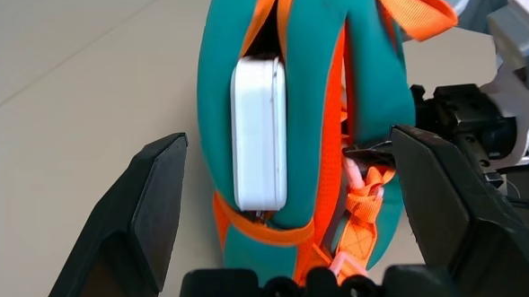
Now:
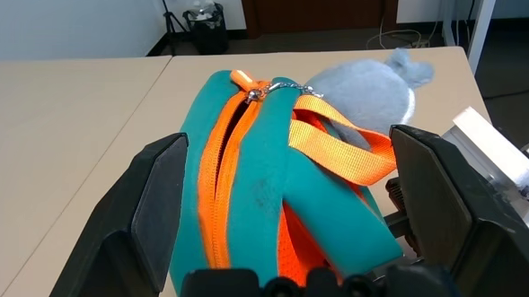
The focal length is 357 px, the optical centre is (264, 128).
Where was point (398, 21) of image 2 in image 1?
hidden
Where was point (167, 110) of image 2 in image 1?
[196, 0]
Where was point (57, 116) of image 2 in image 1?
out of view
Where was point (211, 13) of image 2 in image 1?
out of view
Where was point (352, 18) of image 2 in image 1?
out of view
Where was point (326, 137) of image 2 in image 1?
out of view
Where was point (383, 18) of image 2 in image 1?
hidden
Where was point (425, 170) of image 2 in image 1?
on the gripper
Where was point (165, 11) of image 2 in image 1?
out of view
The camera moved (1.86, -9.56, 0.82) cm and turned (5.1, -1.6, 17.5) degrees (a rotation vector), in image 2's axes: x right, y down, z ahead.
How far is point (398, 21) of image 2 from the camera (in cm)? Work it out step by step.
In image 1: hidden, so can't triangulate
Depth ≈ 216.9 cm
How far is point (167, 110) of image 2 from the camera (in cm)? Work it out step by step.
In image 1: (196, 0)
Lens distortion: small
Without the rotation = (196, 0) rotated by (-5.1, 1.6, -17.5) degrees = (178, 59)
Parallax in y = 59 - 110 = -51 px
Pixels from centre = 59 - 128 = -69 px
Depth = (focal length * move down - pixels from centre * move ahead) / parallax = (357 * (-9.56) - (-69) * 0.82) / (-51) = (-3412.92 - (-56.58)) / (-51) = -3356.34 / (-51) = 65.8 cm
